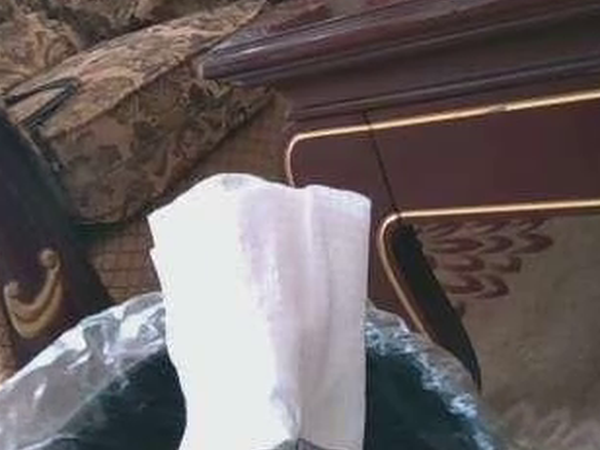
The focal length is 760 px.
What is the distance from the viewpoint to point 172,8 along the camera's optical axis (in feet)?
4.856

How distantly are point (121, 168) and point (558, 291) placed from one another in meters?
0.640

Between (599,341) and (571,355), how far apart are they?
3.9 centimetres

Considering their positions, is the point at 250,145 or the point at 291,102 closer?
the point at 291,102

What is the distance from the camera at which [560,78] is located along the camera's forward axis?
0.597 m

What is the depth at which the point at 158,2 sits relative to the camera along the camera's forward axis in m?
1.489

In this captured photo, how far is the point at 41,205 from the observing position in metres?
1.032

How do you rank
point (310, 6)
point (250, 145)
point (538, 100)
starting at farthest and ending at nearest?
point (250, 145)
point (310, 6)
point (538, 100)

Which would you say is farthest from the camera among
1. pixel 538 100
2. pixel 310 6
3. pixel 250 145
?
pixel 250 145

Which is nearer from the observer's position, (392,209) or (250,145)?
(392,209)

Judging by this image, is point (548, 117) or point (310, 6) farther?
point (310, 6)

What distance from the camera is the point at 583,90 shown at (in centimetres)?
59.4

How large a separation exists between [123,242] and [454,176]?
0.624m

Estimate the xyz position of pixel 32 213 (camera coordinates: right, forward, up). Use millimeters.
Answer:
(-361, 1016, 16)

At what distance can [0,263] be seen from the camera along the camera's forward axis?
98.1cm

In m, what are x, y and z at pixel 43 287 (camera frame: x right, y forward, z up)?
(-0.347, 1.014, -0.084)

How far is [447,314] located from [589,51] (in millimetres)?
345

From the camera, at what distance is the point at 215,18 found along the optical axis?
51.48 inches

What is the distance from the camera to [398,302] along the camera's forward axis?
0.803m

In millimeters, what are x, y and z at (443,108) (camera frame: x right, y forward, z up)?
(119, 662, 98)

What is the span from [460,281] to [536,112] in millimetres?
606

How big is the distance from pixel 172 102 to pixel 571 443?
0.726m

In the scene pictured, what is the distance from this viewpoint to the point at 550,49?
58.5cm
